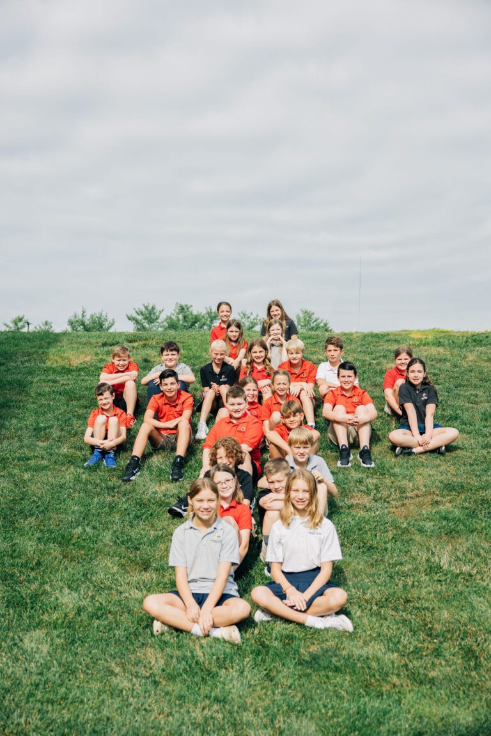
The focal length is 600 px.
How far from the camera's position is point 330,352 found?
9398 mm

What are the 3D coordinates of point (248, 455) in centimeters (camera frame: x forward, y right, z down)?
(693, 3, 101)

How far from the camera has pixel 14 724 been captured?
3.55 m

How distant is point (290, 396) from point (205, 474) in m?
2.50

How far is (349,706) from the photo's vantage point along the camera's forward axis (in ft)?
12.1

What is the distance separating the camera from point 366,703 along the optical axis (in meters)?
3.72

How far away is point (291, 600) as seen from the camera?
4781 millimetres

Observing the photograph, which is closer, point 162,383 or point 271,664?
point 271,664

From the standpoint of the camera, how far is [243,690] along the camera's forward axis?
388cm

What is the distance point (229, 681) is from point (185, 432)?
4.35m

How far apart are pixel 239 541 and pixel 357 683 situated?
188 cm

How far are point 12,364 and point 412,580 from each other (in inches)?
432

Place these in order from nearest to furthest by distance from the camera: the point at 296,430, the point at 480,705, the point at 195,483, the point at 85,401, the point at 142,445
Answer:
1. the point at 480,705
2. the point at 195,483
3. the point at 296,430
4. the point at 142,445
5. the point at 85,401

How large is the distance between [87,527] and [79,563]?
729 mm

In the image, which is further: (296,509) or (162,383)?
(162,383)

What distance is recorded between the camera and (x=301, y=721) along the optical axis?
3578 millimetres

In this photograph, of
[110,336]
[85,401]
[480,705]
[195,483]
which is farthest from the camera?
[110,336]

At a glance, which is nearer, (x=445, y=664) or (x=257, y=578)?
(x=445, y=664)

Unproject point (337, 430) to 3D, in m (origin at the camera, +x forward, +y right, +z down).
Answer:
(8.45, 1.29, 0.87)

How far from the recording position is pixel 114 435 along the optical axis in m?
8.50

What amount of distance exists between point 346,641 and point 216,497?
1495mm

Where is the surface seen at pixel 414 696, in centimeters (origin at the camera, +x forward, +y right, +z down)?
(377, 106, 206)

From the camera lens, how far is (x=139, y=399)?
10.9 m
